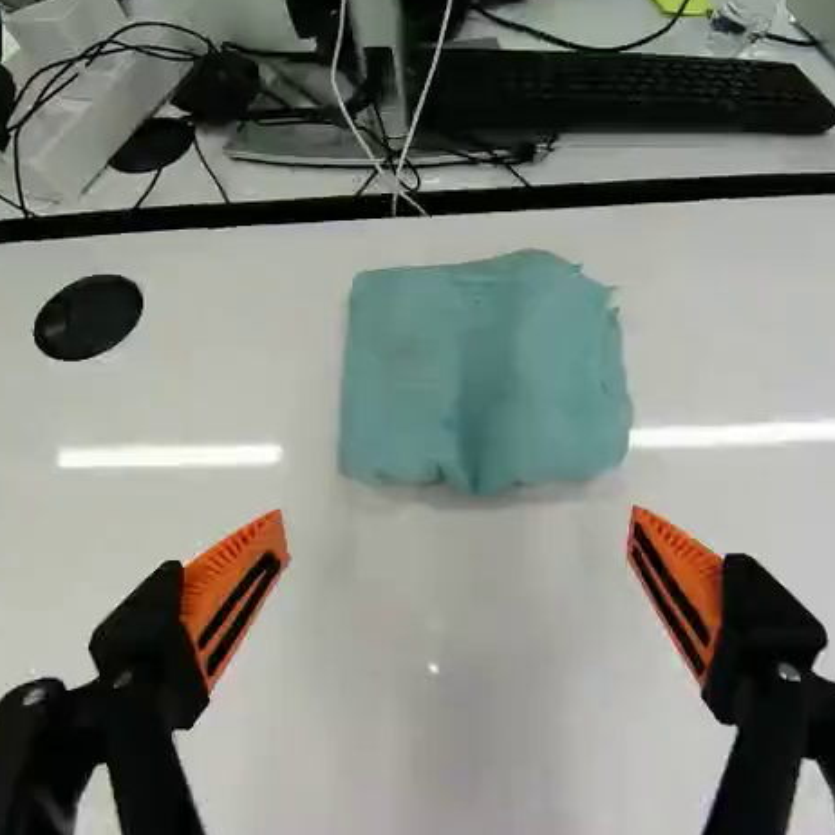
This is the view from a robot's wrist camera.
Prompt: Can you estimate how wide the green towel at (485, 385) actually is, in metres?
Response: 0.210

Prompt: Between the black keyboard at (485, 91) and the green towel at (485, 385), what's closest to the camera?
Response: green towel

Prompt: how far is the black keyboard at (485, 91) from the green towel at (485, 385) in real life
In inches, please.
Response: 12.9

